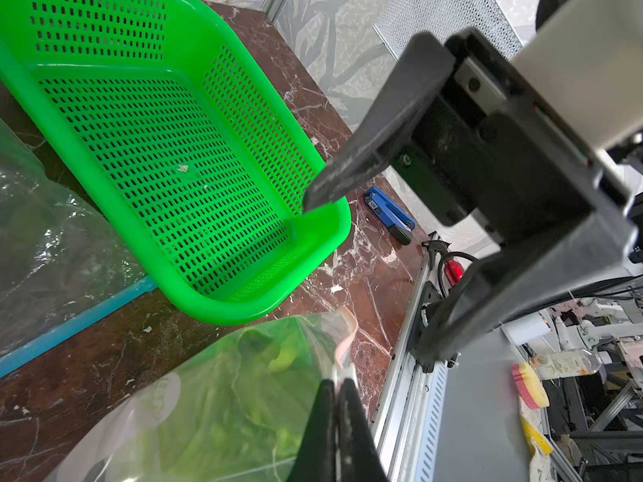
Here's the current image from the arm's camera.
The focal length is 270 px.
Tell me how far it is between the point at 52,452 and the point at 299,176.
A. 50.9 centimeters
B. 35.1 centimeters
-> B
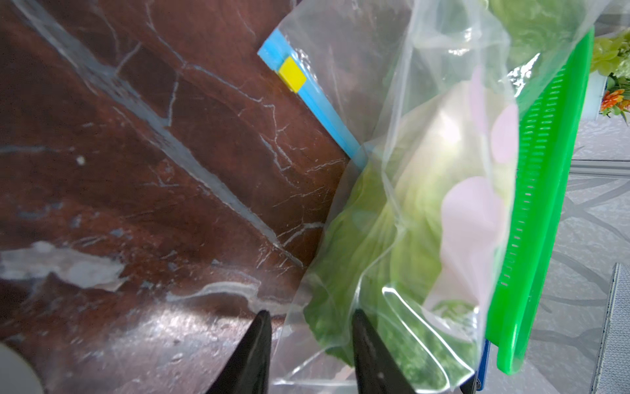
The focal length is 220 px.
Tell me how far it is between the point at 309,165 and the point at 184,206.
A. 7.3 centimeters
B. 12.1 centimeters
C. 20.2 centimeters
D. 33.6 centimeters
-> A
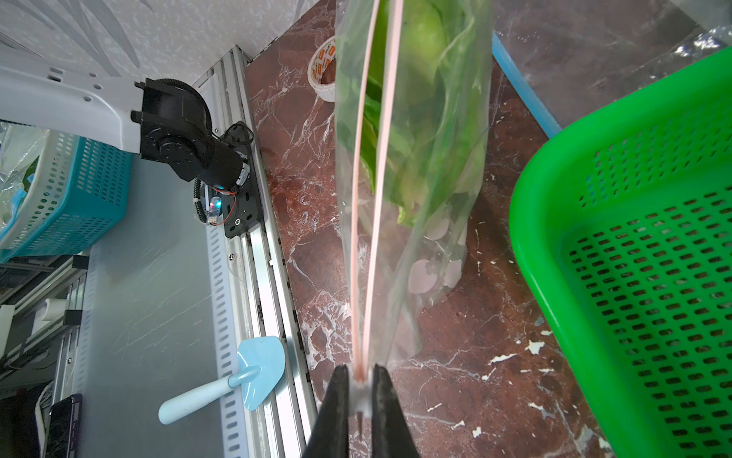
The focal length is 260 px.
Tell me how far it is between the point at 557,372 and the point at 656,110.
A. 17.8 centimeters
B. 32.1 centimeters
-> A
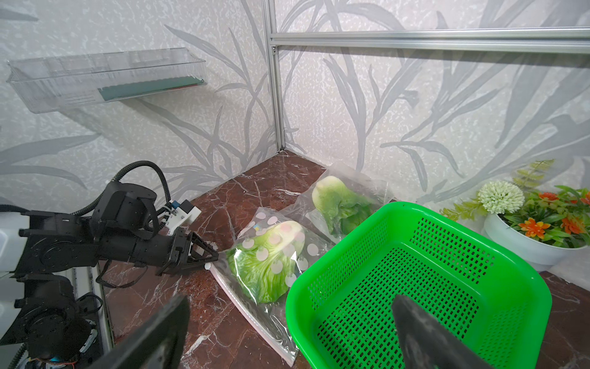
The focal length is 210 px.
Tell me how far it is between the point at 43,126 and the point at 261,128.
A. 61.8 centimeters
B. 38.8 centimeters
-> A
